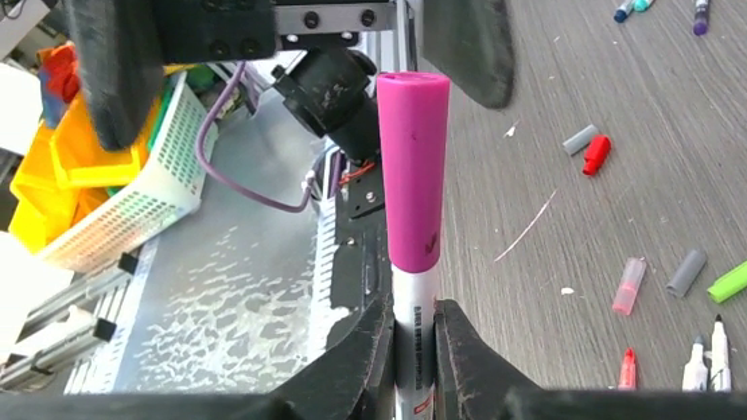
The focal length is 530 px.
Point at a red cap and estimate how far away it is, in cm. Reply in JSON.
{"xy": [599, 148], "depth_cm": 42.6}
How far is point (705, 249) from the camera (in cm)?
35.0
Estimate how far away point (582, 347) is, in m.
0.363
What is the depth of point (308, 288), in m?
0.552
